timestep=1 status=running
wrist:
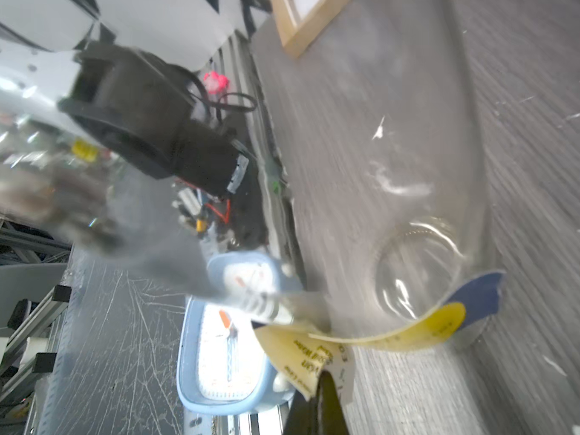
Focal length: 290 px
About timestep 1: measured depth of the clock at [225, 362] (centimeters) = 20.1
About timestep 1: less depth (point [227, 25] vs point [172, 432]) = point [172, 432]
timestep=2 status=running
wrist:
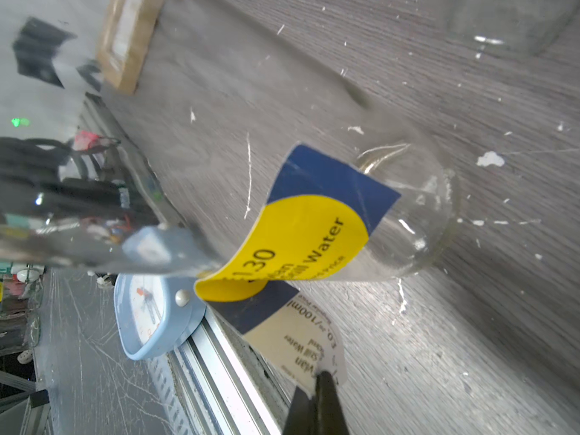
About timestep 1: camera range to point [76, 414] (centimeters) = 39.9
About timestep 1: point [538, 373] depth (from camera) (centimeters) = 11.1
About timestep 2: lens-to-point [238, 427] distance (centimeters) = 23.5
